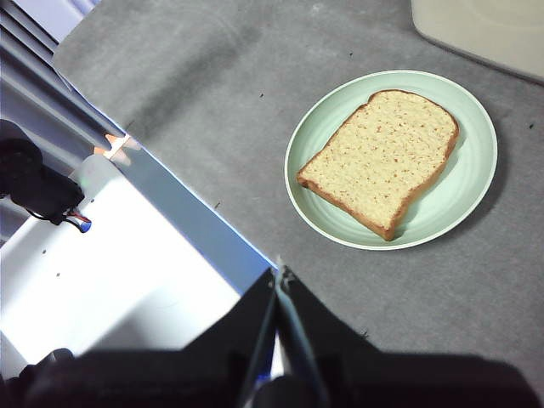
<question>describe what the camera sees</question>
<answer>A slice of bread sits on a pale green plate on a grey surface, with a white area to the left and dark gripper parts at the bottom edge.</answer>
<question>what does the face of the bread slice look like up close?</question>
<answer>It's pale yellow with small brown speckles.</answer>
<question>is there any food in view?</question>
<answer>Yes, there's a slice of bread.</answer>
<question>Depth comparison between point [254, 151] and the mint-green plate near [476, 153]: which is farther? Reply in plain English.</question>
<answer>The farther one is point [254, 151].</answer>
